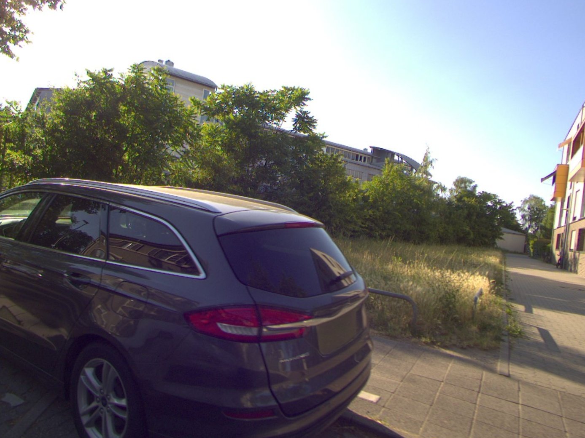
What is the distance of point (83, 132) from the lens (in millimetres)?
16094

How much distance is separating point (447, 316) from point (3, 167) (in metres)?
17.8

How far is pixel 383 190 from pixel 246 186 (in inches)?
817

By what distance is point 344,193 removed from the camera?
31254 millimetres

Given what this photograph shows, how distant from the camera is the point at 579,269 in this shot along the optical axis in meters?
28.4

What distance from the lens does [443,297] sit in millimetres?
6484

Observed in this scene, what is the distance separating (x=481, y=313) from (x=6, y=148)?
1894cm

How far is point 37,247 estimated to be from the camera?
2772 millimetres

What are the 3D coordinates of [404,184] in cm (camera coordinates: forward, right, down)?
(4188, 1084, -326)

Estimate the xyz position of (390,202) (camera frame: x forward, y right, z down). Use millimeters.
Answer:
(39417, 8941, -1481)

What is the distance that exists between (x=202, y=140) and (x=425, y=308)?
62.2 ft

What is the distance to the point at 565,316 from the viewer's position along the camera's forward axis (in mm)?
9102

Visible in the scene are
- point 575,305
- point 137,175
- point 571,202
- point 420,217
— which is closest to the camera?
point 575,305

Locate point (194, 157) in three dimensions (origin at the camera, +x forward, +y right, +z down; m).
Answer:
(21.31, -5.12, -3.10)

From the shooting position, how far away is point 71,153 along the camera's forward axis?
52.5 ft

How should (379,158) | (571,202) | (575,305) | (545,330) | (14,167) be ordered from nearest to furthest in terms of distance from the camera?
(545,330) → (575,305) → (14,167) → (571,202) → (379,158)

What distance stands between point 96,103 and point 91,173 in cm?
339

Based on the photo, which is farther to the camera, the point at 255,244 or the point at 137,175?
the point at 137,175

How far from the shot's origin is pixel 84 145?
15.9 meters

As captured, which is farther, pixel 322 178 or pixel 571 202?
pixel 571 202

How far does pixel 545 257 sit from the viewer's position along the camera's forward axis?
53.8 meters

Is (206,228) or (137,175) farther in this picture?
(137,175)

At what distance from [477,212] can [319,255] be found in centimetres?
6172
